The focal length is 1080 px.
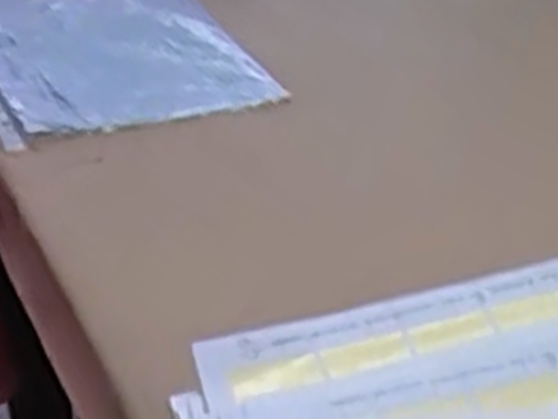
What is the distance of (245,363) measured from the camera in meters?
0.537

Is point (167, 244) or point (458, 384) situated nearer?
point (458, 384)

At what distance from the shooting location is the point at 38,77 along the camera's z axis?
2.822 feet

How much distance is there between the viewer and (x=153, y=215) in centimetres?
72.7

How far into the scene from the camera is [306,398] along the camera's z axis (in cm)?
51.7

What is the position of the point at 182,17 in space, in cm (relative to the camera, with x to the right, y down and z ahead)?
(-8.5, -17.1, 97.2)

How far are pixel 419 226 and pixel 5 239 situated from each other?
502 mm

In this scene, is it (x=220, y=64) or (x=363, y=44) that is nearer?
(x=220, y=64)

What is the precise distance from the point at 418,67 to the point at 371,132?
9.2cm

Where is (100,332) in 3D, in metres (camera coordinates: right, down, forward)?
(-0.097, 0.067, 0.600)

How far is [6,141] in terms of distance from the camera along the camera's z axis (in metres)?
0.786

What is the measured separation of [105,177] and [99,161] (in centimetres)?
1.8

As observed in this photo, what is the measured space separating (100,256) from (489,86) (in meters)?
0.539

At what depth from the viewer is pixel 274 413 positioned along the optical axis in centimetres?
51.3

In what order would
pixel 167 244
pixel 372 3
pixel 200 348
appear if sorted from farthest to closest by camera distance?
pixel 372 3, pixel 167 244, pixel 200 348

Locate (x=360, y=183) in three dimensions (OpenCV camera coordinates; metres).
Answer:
(0.089, -0.028, 1.177)

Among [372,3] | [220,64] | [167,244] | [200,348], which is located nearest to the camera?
[200,348]

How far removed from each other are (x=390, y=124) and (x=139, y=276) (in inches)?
19.84

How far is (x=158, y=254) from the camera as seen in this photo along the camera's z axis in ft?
2.298

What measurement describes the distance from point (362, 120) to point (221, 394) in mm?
652

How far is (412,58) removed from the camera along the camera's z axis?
3.546ft

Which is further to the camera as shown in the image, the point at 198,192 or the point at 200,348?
the point at 198,192

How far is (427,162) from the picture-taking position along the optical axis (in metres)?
1.123
